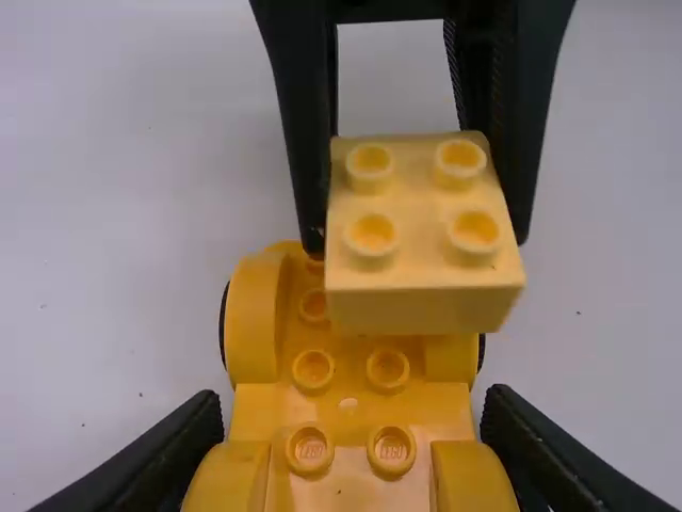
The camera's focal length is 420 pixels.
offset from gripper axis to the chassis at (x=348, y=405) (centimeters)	0.1 left / 0.6 up
